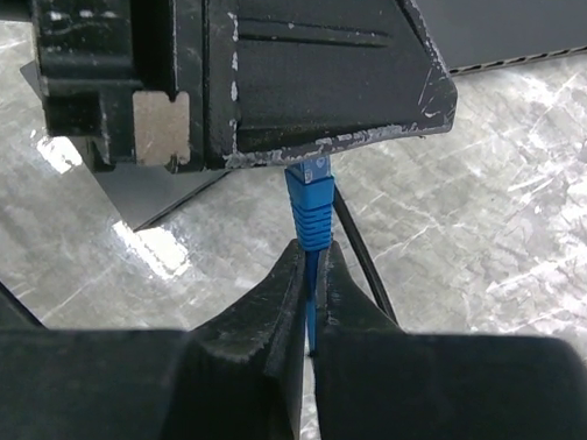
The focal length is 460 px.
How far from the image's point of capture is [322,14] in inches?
3.66

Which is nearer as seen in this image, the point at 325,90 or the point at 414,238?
the point at 325,90

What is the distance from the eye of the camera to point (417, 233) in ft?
0.889

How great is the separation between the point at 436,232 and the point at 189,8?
23.3 centimetres

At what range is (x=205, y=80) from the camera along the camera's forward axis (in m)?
0.070

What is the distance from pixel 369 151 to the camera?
0.880ft

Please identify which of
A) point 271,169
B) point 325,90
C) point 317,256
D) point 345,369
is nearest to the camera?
point 345,369

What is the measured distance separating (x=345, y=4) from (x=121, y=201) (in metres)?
0.180

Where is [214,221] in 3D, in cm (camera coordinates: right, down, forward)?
(-4.4, 0.1, 26.5)

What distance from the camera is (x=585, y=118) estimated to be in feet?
0.900

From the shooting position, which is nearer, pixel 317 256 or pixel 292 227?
pixel 317 256

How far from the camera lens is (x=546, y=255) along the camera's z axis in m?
0.275

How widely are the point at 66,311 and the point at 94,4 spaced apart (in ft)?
0.799

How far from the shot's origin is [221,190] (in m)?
0.265

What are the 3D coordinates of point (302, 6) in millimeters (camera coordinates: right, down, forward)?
(2, -43, 90)

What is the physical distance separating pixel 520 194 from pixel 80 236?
0.849 ft

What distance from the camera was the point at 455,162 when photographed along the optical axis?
0.889 feet

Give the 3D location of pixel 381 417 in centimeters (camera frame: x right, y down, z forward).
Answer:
(0.6, 1.3, 3.1)

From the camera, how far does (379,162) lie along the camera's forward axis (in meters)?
0.269

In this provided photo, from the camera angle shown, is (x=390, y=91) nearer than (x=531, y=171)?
Yes

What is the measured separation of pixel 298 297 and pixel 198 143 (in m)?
0.043

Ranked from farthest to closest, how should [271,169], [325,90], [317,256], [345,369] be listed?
[271,169] → [317,256] → [325,90] → [345,369]

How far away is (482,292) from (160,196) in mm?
195
